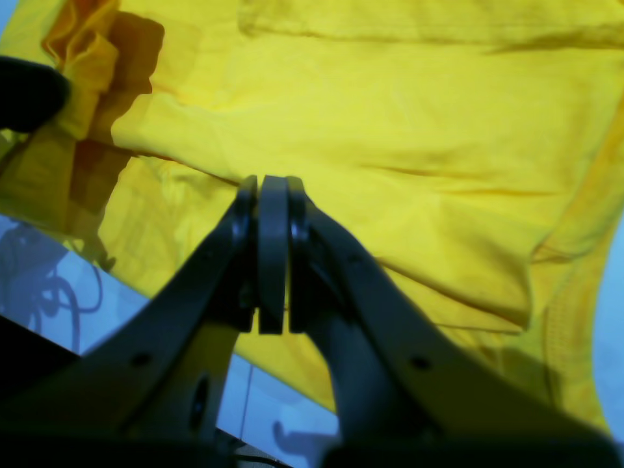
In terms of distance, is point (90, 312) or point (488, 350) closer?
point (488, 350)

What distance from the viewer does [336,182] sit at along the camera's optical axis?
0.691 feet

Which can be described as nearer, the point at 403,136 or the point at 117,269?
the point at 403,136

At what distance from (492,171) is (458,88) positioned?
0.151 feet

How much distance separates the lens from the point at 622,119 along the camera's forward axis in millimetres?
164

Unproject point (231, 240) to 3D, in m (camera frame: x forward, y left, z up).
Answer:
(0.085, 0.020, -0.002)

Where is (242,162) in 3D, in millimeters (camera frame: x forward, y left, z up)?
(223, 45, 45)

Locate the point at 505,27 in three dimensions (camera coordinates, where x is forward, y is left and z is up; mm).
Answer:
(179, -92, 99)

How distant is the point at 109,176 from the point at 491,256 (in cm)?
27.4

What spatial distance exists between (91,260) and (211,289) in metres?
0.27

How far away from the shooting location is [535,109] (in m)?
0.17

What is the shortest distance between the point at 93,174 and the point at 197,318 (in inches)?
10.89

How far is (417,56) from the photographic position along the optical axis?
0.20m

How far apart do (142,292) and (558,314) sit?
0.841 ft

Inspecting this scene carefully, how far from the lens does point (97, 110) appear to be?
269mm

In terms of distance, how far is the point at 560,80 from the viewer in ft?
0.57

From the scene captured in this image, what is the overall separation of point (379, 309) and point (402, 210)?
0.446 feet

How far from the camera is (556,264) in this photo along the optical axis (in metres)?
0.17

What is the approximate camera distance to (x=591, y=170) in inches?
6.64

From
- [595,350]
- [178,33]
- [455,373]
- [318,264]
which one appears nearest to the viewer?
[455,373]

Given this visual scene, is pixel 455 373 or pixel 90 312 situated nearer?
pixel 455 373

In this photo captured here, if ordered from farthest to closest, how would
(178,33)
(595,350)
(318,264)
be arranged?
(178,33) → (595,350) → (318,264)

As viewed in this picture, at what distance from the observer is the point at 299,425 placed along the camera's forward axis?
0.695 feet
